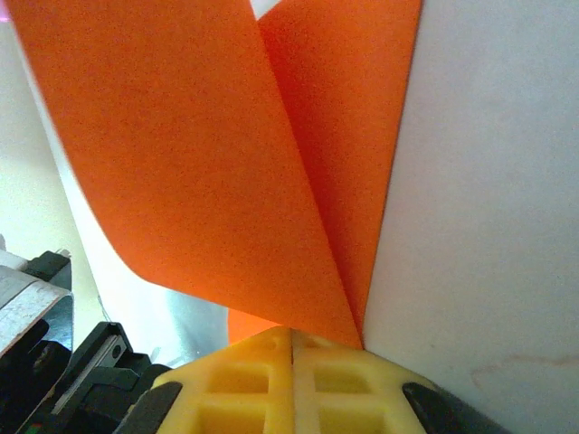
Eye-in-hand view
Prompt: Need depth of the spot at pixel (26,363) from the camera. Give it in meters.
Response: 0.104 m from the camera.

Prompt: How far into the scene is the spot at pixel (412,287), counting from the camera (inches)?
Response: It's 2.4 in away.

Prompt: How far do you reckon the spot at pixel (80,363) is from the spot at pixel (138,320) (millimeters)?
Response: I get 202 mm.

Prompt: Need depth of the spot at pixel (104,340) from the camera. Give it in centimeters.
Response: Roughly 16.7 cm.

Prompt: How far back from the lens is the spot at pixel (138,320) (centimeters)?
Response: Maybe 34.3 cm.

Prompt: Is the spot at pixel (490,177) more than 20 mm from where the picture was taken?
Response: yes

